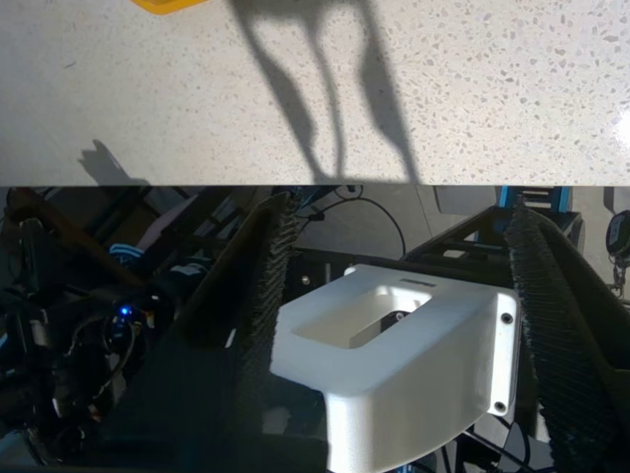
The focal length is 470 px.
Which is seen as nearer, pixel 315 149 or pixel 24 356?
pixel 315 149

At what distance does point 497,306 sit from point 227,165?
29.5cm

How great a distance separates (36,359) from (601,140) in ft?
1.853

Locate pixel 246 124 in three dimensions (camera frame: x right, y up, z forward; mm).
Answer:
(-57, 95, 409)

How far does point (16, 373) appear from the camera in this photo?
521 millimetres

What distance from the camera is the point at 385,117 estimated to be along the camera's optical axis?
331 mm

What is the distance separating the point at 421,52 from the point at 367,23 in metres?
0.037

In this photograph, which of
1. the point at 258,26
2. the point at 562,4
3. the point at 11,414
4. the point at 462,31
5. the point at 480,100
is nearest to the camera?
the point at 562,4

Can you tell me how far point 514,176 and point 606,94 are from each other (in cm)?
7.9

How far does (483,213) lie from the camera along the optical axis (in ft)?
2.756

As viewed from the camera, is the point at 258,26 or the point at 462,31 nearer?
the point at 462,31

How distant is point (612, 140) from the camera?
0.846ft

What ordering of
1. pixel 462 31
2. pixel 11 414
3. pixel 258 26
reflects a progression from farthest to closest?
1. pixel 11 414
2. pixel 258 26
3. pixel 462 31

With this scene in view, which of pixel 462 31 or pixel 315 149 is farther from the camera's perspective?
pixel 315 149

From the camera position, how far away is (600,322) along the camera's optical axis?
0.087 m

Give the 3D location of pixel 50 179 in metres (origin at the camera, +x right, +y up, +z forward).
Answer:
(-0.369, 0.081, 0.699)

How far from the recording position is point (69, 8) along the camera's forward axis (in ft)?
1.373

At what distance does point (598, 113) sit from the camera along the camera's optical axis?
25.1 centimetres

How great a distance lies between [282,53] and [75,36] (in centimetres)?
22.2

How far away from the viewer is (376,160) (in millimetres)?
364

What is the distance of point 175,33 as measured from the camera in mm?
377

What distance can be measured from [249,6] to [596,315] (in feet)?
1.002

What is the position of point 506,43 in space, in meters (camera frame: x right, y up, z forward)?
(0.106, 0.106, 0.252)
